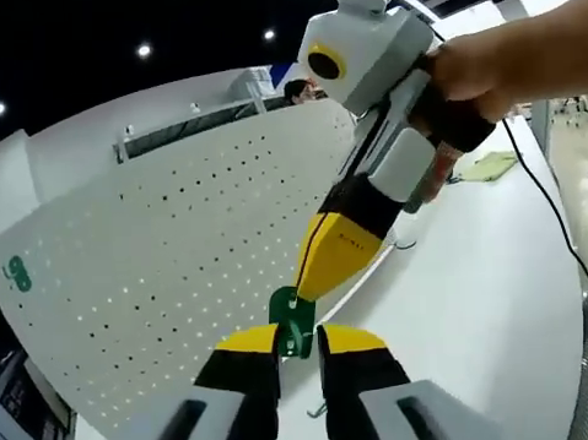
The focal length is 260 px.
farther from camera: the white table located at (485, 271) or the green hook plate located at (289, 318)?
I'd go with the white table.

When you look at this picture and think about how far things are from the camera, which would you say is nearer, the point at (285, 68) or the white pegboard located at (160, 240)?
Going with the white pegboard located at (160, 240).

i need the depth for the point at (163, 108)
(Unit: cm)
I'd say 250.7 centimetres.

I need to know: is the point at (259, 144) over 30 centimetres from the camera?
Yep

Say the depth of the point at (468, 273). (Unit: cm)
Roughly 35.7 centimetres from the viewpoint.

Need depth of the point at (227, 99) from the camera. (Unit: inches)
Looks like 118.5 inches.

